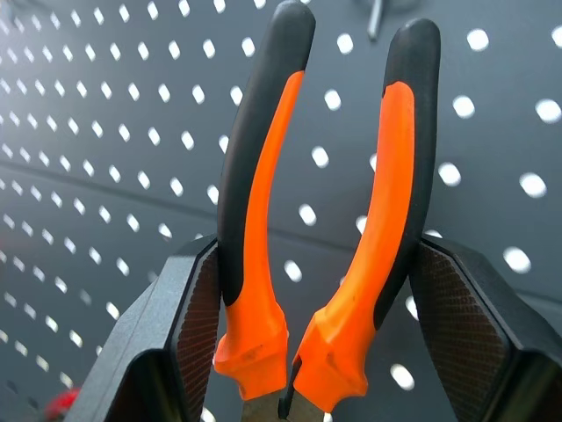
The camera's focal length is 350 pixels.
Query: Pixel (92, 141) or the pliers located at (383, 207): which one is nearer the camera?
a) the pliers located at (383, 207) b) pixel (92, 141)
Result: a
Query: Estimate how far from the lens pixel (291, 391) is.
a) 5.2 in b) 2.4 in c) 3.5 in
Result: c
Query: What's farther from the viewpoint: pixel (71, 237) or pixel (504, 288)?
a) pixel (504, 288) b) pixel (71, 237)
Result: b
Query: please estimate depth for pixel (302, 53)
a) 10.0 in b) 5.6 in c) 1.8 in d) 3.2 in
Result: d
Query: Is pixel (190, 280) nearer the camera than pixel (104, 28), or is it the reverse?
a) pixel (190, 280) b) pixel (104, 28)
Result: a
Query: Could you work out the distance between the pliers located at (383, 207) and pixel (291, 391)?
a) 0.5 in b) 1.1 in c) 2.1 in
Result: c
